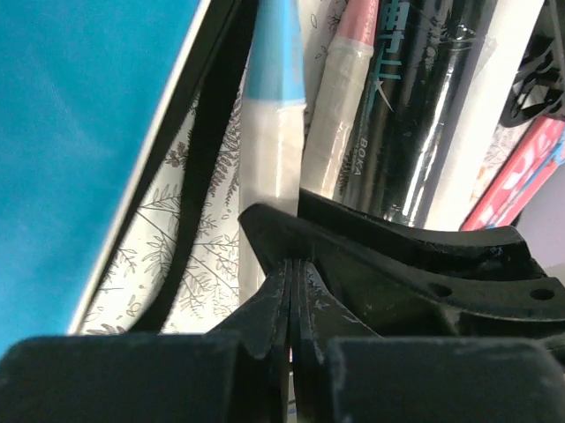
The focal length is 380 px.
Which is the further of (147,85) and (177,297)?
(177,297)

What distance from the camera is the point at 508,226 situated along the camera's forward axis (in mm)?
177

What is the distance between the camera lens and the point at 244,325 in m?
0.078

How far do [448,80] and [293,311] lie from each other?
0.191 m

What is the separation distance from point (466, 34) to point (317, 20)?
85 millimetres

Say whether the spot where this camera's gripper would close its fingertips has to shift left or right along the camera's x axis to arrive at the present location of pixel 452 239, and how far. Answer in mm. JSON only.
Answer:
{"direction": "right", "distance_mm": 73}

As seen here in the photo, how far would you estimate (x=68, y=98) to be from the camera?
15.1 cm

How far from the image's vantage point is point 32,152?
15.2 cm

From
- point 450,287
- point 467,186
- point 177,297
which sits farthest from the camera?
point 467,186

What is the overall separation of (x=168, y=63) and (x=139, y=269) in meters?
0.109

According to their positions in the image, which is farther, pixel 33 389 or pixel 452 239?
pixel 452 239

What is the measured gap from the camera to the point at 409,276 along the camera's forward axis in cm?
13.6

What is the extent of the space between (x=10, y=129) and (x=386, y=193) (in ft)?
0.673

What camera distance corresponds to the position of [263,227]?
0.150 metres

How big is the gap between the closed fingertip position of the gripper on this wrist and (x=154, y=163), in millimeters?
90

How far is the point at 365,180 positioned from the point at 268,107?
131 mm

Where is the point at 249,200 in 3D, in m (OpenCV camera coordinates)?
(-0.013, -0.004, 0.155)

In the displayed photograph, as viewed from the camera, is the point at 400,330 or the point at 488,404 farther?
the point at 400,330

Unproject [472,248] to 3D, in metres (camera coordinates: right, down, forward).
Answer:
(0.084, 0.017, 0.163)

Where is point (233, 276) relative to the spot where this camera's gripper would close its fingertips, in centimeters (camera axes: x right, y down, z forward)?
(-3.9, 2.5, 11.5)

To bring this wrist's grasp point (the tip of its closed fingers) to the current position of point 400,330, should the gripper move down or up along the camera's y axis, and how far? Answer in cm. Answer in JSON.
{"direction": "down", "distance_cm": 2.3}

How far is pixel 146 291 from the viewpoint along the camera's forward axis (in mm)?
221

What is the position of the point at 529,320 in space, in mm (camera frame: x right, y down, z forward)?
(78, 35, 115)

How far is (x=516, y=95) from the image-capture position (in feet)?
1.322

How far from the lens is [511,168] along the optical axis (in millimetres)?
546

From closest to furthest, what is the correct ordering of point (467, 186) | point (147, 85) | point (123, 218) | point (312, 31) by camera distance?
point (147, 85) → point (123, 218) → point (312, 31) → point (467, 186)

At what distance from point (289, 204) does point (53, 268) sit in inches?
4.50
